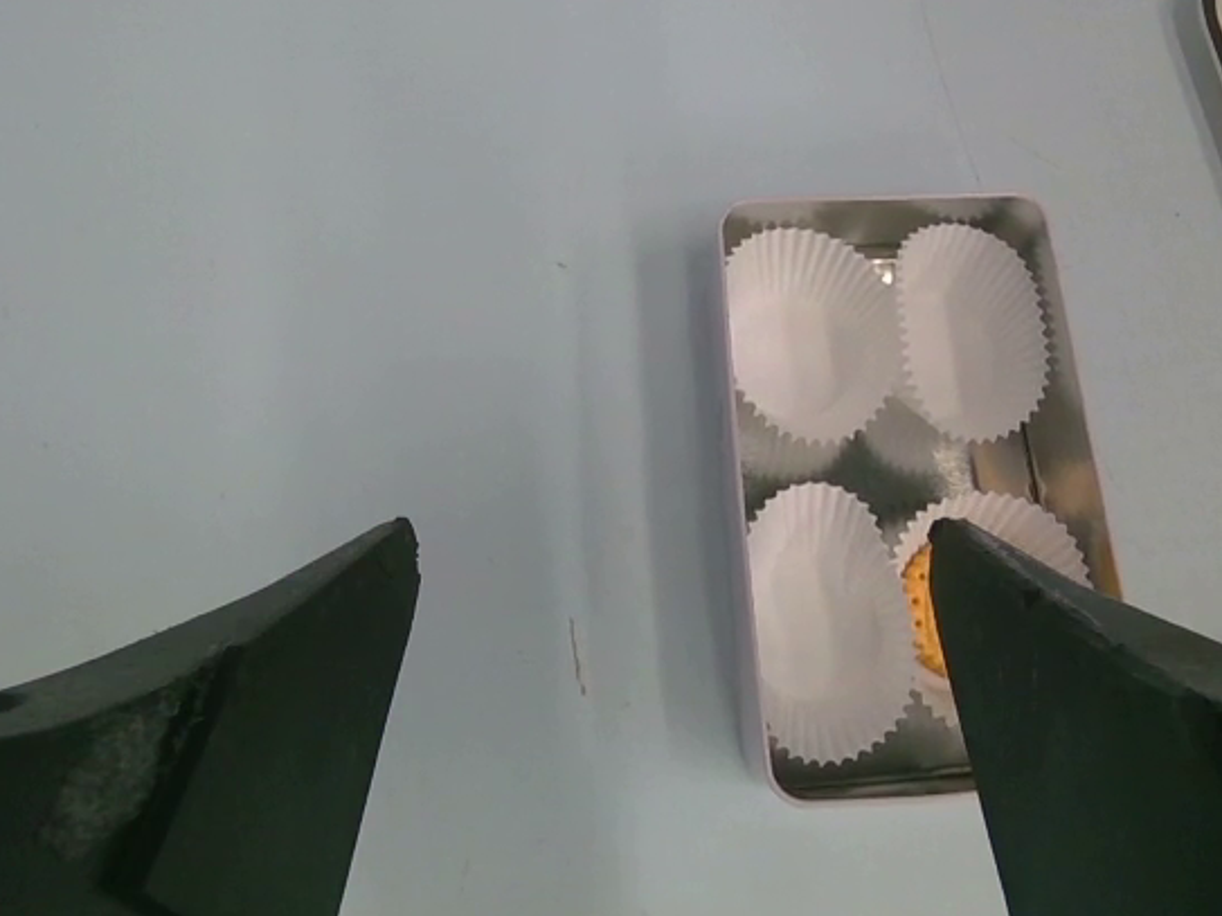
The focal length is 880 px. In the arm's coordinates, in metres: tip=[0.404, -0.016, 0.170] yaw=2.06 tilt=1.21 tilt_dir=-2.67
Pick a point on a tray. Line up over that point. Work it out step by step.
Tray: at (1045, 462)
Going straight down, the gripper lands at: (659, 643)
Offset right in the picture ≈ 0.131 m
Offset up in the picture ≈ 0.057 m
Picture right, in the arm's axes = (cos(yaw), sin(yaw)) = (cos(2.06), sin(2.06)) = (-0.470, 0.883)
Picture up, in the arm's axes = (-sin(yaw), cos(yaw)) = (-0.883, -0.470)
Move = offset right × picture right + offset up × picture up = 0.131 × (-0.470, 0.883) + 0.057 × (-0.883, -0.470) = (-0.112, 0.089) m
New position = tip + move = (0.404, -0.016) + (-0.112, 0.089) = (0.292, 0.073) m
Distance to move = √((-0.112)² + 0.089²) = 0.143 m
Lined up already (within 0.02 m)? 0.143 ≥ 0.02, so no
